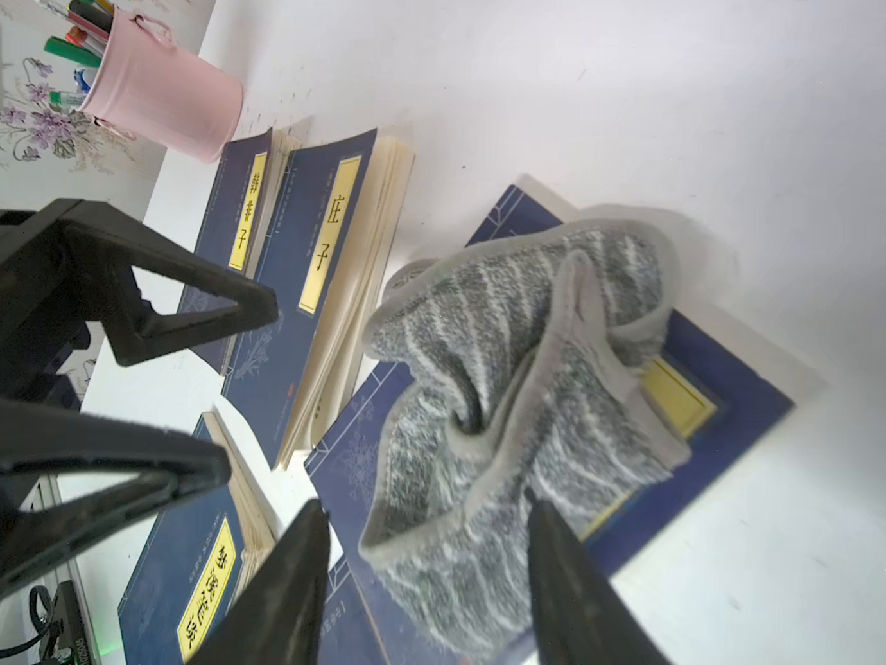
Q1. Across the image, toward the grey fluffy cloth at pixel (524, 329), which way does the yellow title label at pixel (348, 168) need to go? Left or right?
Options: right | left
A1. right

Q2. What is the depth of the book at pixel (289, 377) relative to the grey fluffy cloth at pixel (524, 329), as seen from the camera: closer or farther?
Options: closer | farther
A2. farther

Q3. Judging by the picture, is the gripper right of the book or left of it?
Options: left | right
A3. right

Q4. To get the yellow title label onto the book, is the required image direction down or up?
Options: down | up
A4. down

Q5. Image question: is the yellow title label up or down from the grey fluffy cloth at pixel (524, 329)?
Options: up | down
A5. up

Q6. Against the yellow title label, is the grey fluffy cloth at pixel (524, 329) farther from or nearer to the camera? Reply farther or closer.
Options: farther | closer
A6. closer

